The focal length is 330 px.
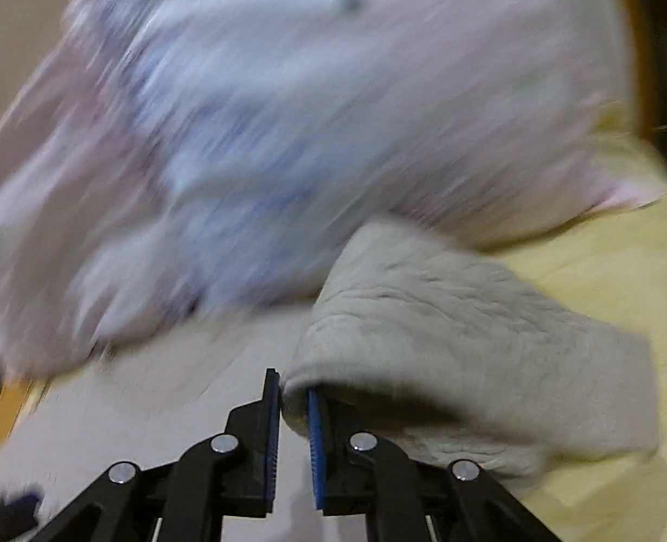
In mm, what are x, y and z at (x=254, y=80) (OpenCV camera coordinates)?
(-50, -131, 196)

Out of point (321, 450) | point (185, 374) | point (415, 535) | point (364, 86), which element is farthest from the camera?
point (185, 374)

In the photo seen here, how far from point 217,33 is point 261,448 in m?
0.260

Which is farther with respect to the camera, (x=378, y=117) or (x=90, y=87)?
(x=90, y=87)

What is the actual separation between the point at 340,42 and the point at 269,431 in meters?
0.215

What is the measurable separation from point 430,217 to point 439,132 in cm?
6.2

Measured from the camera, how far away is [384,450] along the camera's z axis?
0.237 feet

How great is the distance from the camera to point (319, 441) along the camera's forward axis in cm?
7.8

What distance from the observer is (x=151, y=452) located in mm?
198

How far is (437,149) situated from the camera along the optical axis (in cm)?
20.1

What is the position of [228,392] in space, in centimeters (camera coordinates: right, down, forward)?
(-7.6, 8.8, 22.2)

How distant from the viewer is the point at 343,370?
0.109 meters

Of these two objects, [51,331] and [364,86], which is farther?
[51,331]

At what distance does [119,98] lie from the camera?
0.231 meters

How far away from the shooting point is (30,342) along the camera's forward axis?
306 millimetres

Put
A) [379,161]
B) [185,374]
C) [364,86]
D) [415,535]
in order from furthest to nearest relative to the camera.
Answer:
[185,374]
[379,161]
[364,86]
[415,535]

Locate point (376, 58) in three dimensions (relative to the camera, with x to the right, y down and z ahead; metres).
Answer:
(0.030, -0.134, 0.178)

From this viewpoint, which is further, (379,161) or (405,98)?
(379,161)

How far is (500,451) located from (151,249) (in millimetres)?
314

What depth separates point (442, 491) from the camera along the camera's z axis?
0.063 meters

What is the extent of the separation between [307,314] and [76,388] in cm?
30.3

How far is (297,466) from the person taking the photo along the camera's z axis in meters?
0.164

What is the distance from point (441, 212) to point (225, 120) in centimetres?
16.4
